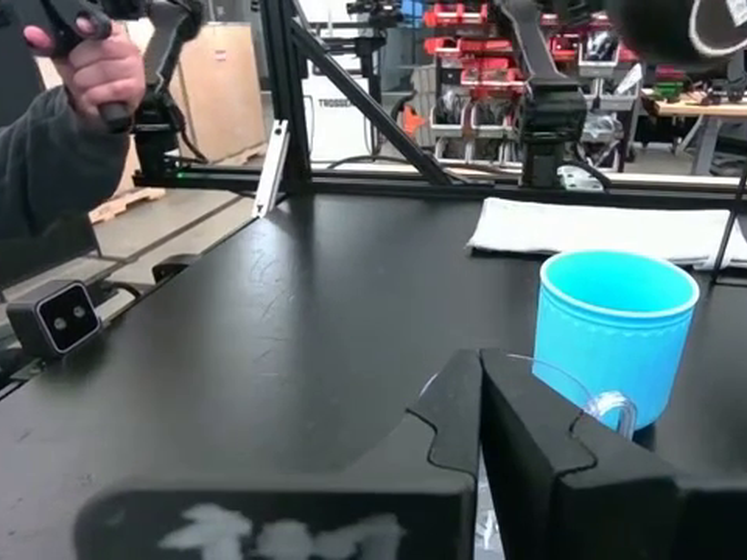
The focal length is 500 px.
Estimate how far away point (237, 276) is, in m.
0.51
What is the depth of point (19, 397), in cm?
34.5
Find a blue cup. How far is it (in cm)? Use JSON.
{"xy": [615, 338], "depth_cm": 26.1}
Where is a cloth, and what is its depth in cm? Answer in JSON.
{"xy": [612, 232], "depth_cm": 58.0}
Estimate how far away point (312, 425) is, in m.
0.32
